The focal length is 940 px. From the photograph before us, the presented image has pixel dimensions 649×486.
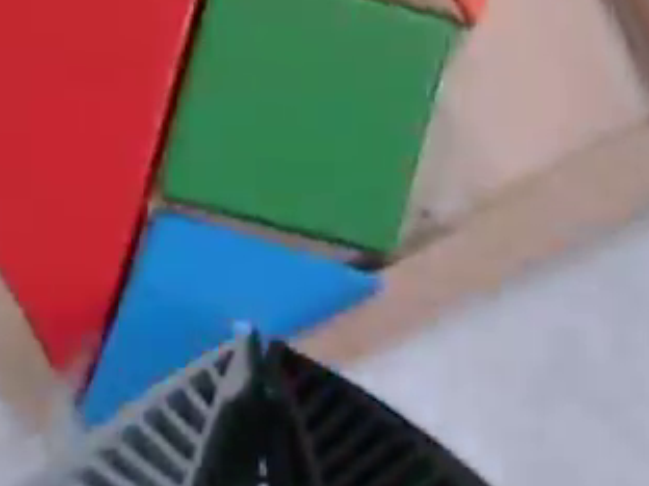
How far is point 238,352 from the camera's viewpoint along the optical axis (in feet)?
0.396

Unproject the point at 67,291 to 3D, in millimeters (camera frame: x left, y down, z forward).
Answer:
(38, 7, 138)

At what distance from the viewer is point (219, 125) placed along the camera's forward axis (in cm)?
13.5

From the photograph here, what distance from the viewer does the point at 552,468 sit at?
15.1cm

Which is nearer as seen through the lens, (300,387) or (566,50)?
(300,387)

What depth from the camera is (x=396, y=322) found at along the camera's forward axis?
0.462 ft

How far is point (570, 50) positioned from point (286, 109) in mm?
44

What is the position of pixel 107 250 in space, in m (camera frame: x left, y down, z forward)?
(0.032, 0.001, 0.138)

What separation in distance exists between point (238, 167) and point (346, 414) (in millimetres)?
43

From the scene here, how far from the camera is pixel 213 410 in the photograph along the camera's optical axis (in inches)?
4.31

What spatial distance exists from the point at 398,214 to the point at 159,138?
37mm

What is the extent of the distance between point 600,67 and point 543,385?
50 millimetres

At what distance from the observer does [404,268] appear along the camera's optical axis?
0.139 m

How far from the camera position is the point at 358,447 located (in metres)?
0.105

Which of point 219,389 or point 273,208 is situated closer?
point 219,389

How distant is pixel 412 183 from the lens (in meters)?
0.142

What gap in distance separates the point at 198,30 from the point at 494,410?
0.244 feet

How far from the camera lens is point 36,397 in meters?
0.142

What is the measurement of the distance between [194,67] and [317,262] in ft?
0.110

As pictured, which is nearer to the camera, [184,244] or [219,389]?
[219,389]

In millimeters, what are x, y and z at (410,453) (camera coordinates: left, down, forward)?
(-9, 23, 104)
